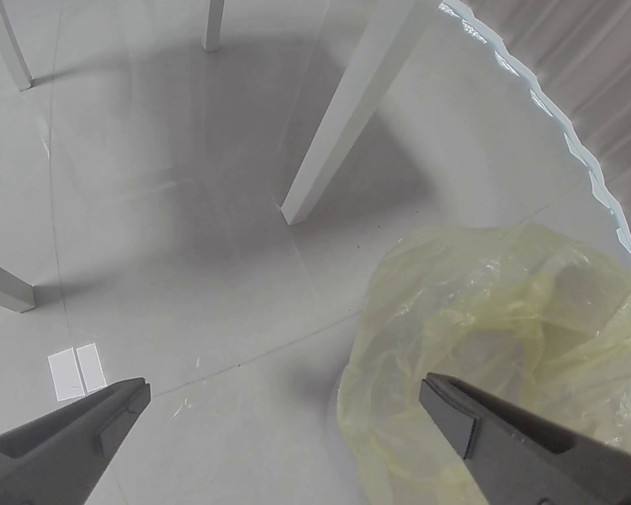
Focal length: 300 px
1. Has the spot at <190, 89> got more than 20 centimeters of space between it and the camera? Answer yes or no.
yes
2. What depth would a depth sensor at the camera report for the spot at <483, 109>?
69.9 centimeters
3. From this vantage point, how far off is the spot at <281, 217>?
37.5 centimeters
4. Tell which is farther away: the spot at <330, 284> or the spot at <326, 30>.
the spot at <326, 30>
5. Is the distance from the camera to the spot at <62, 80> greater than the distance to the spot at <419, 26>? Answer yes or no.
yes
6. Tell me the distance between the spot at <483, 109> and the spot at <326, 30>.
45.2 centimeters
